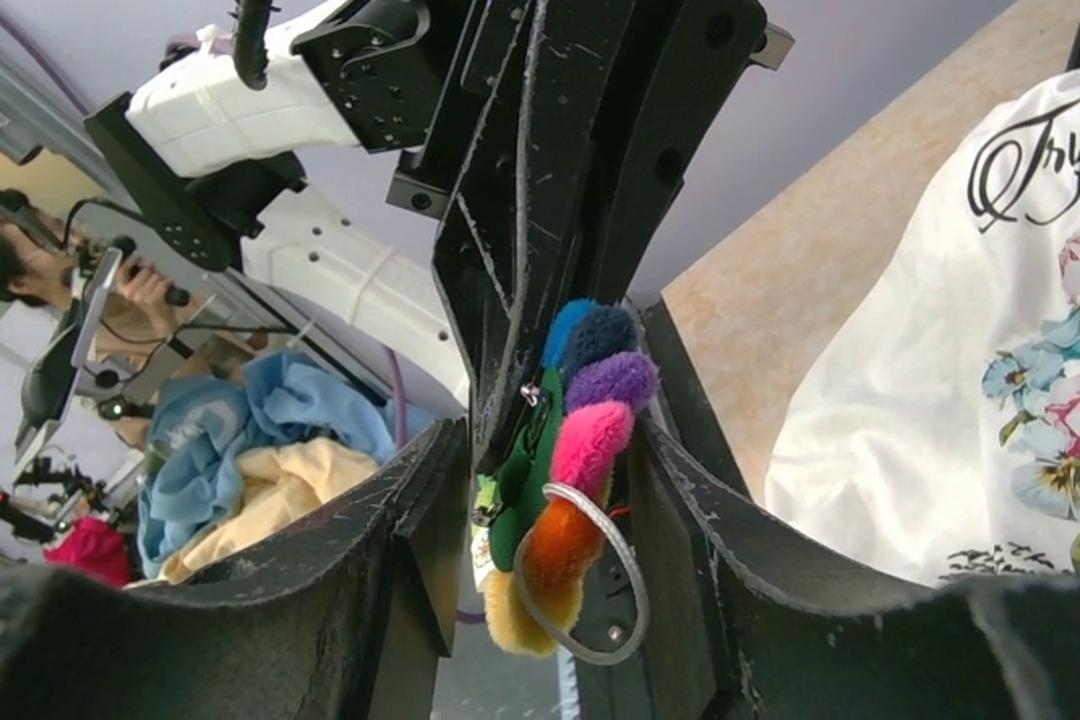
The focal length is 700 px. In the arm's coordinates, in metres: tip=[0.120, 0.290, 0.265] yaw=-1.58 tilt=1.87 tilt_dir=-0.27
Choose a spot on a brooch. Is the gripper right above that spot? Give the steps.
Brooch: at (581, 445)
Where the gripper would land: (544, 432)
Gap right in the image: about 0.017 m
Gap up in the image: about -0.031 m
Image right, in the arm's axes = (cos(yaw), sin(yaw)) = (cos(-1.58), sin(-1.58)) = (-0.009, -1.000)
Image up, in the arm's axes = (-sin(yaw), cos(yaw)) = (1.000, -0.009)
Move = gap right * image right + gap up * image up = 0.017 * (-0.009, -1.000) + (-0.031) * (1.000, -0.009) = (-0.031, -0.017) m
New position = tip + move = (0.120, 0.290) + (-0.031, -0.017) = (0.089, 0.273) m
Length of the move = sqrt((-0.031)^2 + (-0.017)^2) = 0.035 m
Lined up (within 0.02 m)? 0.035 >= 0.02, so no
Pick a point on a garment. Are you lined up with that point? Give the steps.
Garment: at (1075, 349)
Where the gripper would land: (544, 432)
Gap right in the image: about 0.146 m
Gap up in the image: about 0.170 m
Image right, in the arm's axes = (cos(yaw), sin(yaw)) = (cos(-1.58), sin(-1.58)) = (-0.009, -1.000)
Image up, in the arm's axes = (-sin(yaw), cos(yaw)) = (1.000, -0.009)
Move = gap right * image right + gap up * image up = 0.146 * (-0.009, -1.000) + 0.170 * (1.000, -0.009) = (0.169, -0.148) m
New position = tip + move = (0.120, 0.290) + (0.169, -0.148) = (0.289, 0.142) m
Length of the move = sqrt(0.169^2 + (-0.148)^2) = 0.225 m
Lined up (within 0.02 m)? 0.225 >= 0.02, so no
